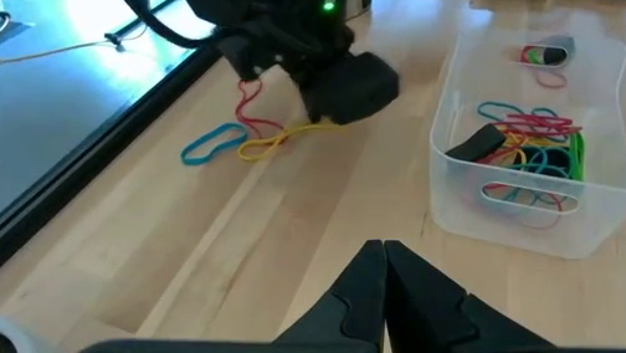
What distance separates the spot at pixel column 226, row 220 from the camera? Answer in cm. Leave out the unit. 34.4
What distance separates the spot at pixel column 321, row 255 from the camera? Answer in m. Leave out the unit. 0.308
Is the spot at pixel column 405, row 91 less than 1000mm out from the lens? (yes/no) yes
